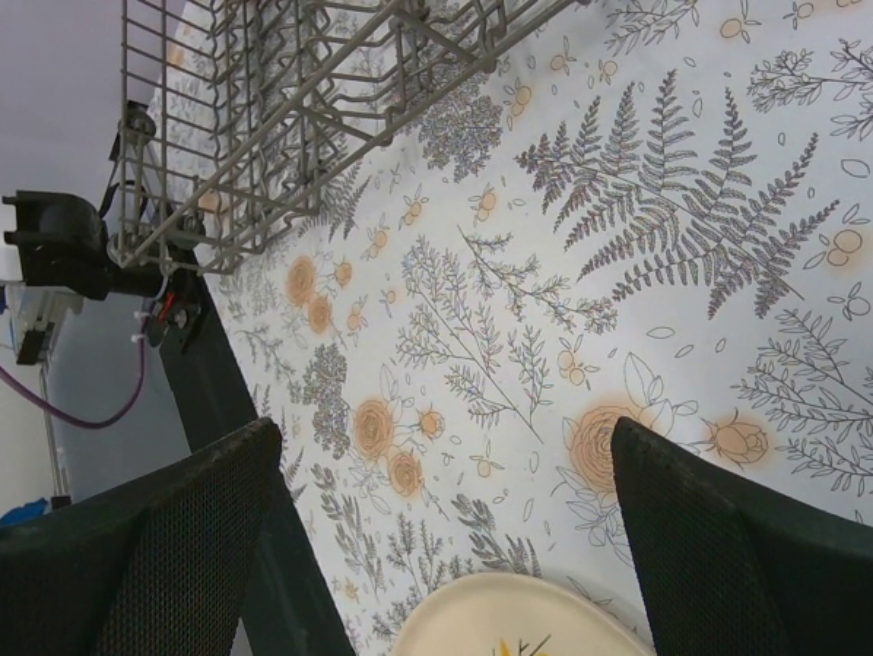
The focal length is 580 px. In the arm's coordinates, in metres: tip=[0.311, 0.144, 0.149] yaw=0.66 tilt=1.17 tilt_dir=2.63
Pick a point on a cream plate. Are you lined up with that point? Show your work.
Cream plate: pixel (521, 649)
Going straight down, the gripper lands at: (659, 433)
Error right in the picture ≈ -0.072 m
Error up in the picture ≈ -0.105 m
Picture right, in the arm's axes = (cos(yaw), sin(yaw)) = (cos(0.66), sin(0.66)) = (0.790, 0.613)
Picture up, in the arm's axes = (-sin(yaw), cos(yaw)) = (-0.613, 0.790)
Move = error right × picture right + error up × picture up = -0.072 × (0.790, 0.613) + (-0.105) × (-0.613, 0.790) = (0.007, -0.127) m
Target = tip + move = (0.311, 0.144) + (0.007, -0.127) = (0.318, 0.017) m
Length of the move = √(0.007² + (-0.127)²) = 0.127 m
Lined up (within 0.02 m)? 0.127 ≥ 0.02, so no
